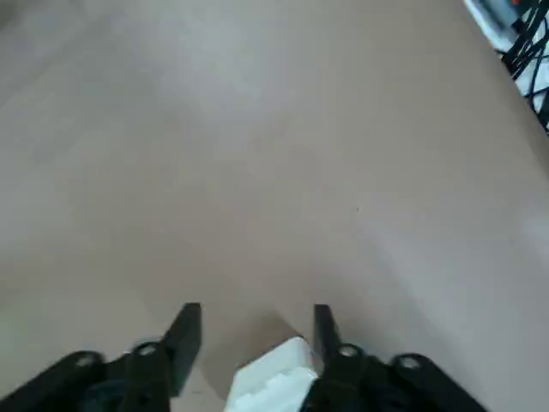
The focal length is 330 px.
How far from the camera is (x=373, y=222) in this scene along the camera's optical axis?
51.9cm

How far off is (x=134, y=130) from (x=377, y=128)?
1.209 feet

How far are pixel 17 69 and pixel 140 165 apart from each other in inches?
8.91

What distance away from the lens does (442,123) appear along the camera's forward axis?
1.641ft

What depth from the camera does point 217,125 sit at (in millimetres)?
502

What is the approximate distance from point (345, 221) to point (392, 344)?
0.221m

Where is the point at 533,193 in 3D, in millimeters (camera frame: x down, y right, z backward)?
(-27, 401, -512)

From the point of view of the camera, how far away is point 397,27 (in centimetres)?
48.4

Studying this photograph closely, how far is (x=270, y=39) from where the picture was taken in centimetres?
48.7

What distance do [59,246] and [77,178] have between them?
11.3 cm

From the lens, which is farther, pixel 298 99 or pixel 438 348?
pixel 438 348

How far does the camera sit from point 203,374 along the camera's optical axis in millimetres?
550

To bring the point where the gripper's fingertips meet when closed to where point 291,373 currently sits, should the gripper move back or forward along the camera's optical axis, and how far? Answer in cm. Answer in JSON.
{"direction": "forward", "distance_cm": 27.5}

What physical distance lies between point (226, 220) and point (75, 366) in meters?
0.423

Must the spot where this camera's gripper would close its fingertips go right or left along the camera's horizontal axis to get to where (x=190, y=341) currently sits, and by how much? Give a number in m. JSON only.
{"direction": "left", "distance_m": 0.027}

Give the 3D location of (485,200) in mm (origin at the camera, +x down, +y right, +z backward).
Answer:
(-16, 325, -514)

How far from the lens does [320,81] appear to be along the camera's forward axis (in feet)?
1.620

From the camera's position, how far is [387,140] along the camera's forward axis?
0.503 meters

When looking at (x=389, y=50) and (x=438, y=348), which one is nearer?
(x=389, y=50)

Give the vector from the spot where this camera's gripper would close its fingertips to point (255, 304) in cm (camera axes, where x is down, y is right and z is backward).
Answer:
(10.0, -2.5, -37.9)

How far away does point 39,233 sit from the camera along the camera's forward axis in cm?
52.1

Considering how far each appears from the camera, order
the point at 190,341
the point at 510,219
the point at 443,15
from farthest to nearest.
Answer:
the point at 510,219 > the point at 443,15 > the point at 190,341

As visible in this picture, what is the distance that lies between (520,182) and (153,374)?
596 millimetres

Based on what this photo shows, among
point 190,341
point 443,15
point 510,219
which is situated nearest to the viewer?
point 190,341

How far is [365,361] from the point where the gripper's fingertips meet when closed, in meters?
0.066

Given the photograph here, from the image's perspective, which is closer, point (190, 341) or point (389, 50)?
point (190, 341)

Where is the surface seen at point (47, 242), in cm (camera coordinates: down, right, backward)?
(5.0, -36.2, -52.3)
